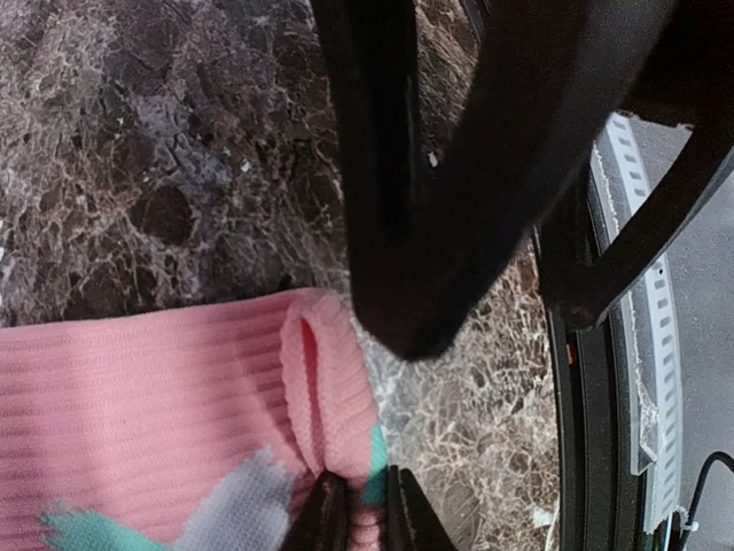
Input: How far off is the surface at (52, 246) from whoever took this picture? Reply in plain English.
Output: 81mm from the camera.
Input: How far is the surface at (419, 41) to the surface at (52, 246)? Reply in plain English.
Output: That's roughly 149mm.
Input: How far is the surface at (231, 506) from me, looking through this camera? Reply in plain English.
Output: It's roughly 83mm from the lens.
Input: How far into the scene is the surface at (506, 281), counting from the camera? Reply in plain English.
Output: 135mm.
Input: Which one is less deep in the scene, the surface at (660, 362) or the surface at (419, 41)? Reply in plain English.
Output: Going with the surface at (419, 41).
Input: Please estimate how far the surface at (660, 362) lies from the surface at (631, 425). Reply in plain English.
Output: ~44mm
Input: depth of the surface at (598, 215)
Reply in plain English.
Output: 166mm from the camera.
